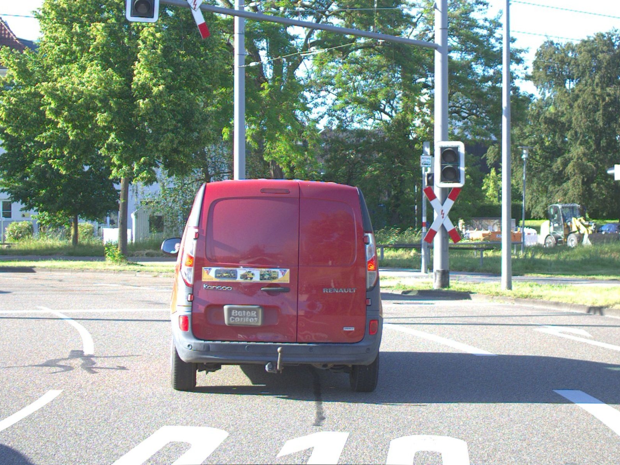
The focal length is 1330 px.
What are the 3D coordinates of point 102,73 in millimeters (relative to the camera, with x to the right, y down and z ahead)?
(-6266, -4755, 39859)

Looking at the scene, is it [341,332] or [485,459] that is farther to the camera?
[341,332]

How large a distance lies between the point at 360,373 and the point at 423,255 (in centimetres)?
3322

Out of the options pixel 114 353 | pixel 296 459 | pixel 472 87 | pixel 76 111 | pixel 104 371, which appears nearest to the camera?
pixel 296 459

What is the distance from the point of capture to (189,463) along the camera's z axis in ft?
26.3

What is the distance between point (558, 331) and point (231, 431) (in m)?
9.78

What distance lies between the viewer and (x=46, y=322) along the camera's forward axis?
1821 cm

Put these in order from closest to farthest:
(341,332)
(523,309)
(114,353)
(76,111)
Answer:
(341,332) → (114,353) → (523,309) → (76,111)

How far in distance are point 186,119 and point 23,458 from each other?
31.8 meters

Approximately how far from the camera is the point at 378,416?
999cm

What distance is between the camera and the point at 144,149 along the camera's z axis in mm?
40335

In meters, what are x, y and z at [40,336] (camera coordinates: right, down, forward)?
(-3.25, 1.25, 15.96)

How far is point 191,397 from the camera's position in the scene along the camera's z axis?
10652 mm

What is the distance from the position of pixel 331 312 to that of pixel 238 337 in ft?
2.45

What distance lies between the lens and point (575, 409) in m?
10.5

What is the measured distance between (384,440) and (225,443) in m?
1.07

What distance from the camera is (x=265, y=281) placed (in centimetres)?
1026

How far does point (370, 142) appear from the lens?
181ft

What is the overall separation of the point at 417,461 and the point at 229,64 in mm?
33369

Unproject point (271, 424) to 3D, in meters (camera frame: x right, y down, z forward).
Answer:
(-0.28, 1.38, 9.65)

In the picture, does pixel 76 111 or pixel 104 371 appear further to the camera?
pixel 76 111

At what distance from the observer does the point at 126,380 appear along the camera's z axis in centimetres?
1185
